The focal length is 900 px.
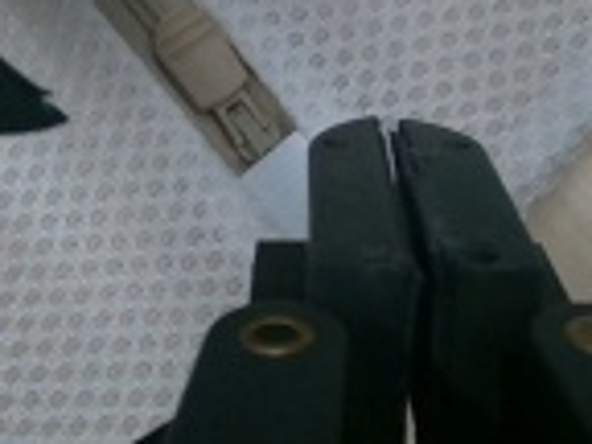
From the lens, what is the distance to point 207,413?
0.056m

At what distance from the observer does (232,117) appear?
148 millimetres

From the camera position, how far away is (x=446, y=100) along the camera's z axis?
0.146 m

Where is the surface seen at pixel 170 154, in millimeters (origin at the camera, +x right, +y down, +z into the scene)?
(-21, -11, 148)

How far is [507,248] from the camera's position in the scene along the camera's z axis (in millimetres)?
67

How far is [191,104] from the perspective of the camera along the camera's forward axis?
149 mm

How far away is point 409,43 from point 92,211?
0.195ft

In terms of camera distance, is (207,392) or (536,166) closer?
(207,392)

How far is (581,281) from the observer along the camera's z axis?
0.142m

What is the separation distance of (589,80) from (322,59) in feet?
0.144

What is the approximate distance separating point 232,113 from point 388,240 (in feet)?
0.271

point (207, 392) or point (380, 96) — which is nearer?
point (207, 392)

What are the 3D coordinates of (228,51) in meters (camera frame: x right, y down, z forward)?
(-0.011, -0.029, 0.149)

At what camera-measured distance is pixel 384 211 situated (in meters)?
0.074

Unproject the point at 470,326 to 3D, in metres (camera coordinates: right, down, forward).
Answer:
(0.013, 0.008, 0.066)

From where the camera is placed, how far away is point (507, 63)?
0.145m

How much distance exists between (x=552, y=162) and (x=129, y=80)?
0.071 m

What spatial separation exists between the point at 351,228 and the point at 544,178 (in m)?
0.079

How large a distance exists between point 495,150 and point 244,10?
0.048 meters

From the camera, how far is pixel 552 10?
145mm
